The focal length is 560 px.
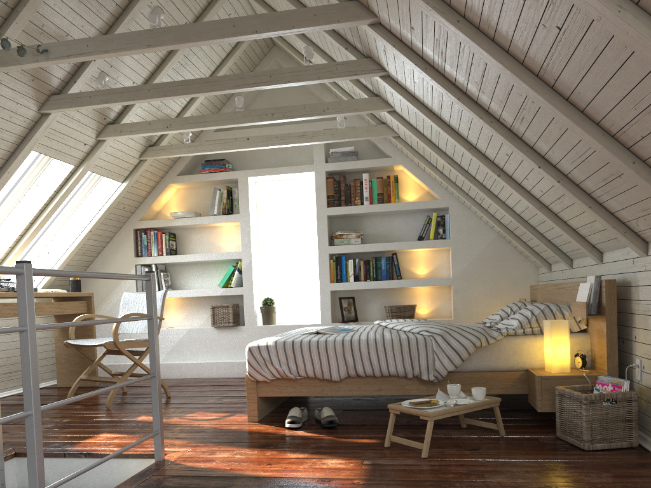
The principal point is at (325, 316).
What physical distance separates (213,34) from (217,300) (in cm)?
299

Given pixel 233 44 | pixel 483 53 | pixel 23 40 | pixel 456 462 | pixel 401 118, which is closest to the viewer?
pixel 483 53

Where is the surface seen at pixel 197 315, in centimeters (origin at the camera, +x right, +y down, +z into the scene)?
(-122, -1, 531)

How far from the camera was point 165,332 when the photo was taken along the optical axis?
5.16m

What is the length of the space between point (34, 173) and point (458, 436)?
3.47 metres

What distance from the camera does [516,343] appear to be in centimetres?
287

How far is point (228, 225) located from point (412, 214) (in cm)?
170

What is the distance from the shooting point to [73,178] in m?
4.07

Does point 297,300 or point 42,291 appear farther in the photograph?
point 297,300

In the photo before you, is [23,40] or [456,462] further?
[23,40]

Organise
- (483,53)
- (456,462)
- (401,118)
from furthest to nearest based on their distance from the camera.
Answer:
(401,118) > (456,462) > (483,53)

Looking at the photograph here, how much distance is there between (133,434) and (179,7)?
107 inches

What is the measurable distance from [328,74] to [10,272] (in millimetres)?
2107

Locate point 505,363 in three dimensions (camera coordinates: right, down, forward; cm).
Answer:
(93, 24, 288)

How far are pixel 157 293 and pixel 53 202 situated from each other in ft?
3.31

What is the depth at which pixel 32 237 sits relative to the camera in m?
4.20

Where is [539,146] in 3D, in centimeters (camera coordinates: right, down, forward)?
(88, -70, 229)

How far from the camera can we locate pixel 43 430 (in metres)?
3.14

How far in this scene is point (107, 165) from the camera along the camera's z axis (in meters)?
4.32

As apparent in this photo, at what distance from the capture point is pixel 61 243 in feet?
15.6

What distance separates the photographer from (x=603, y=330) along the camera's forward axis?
259 centimetres

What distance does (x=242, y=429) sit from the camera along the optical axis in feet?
9.74

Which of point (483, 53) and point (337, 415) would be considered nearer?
point (483, 53)
